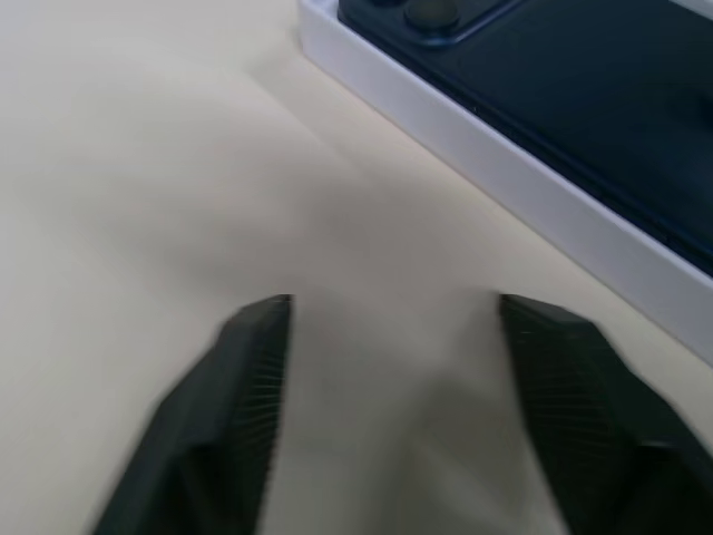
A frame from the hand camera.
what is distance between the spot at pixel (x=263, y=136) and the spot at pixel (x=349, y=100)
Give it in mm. 28 millimetres
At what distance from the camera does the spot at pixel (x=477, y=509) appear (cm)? 8.0 centimetres
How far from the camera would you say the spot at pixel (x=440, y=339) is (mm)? 98 millimetres
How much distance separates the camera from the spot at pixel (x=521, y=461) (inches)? 3.3 inches
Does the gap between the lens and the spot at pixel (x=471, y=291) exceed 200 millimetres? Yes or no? no
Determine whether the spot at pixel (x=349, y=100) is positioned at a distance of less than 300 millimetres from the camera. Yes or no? yes
